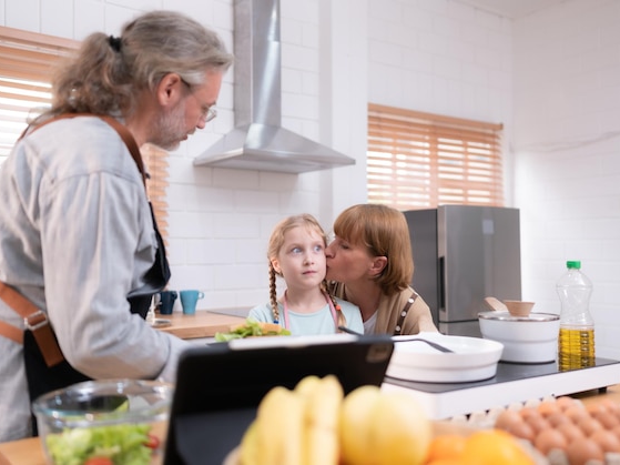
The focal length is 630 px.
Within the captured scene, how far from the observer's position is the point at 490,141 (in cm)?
480

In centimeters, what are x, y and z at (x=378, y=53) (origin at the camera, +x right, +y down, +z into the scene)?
(46, -120, 420)

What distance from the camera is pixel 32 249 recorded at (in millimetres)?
1114

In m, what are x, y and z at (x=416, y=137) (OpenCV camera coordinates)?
(0.75, -0.68, 4.42)

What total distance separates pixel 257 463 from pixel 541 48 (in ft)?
15.7

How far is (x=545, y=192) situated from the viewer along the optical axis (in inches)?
182

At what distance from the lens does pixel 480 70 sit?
15.6 feet

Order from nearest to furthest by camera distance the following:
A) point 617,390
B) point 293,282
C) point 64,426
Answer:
point 64,426 < point 617,390 < point 293,282

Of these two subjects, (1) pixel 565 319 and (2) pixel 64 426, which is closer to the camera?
(2) pixel 64 426

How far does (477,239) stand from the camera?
370 cm

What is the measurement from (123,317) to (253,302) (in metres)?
2.59

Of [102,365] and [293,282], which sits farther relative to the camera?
[293,282]

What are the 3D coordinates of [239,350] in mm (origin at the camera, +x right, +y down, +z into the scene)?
(-71, 118, 629)

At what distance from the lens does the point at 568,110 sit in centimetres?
444

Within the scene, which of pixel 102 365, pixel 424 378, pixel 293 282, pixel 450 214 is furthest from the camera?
pixel 450 214

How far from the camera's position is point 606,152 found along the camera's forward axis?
417 cm

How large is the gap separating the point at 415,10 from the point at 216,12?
5.14 feet

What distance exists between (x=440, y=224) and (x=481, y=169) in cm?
136

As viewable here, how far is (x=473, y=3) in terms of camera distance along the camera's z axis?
4.64 m

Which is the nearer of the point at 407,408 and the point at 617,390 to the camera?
the point at 407,408

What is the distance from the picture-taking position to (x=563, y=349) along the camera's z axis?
1.59 metres

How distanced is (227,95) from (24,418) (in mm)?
2605

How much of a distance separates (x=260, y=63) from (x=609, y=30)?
245 cm
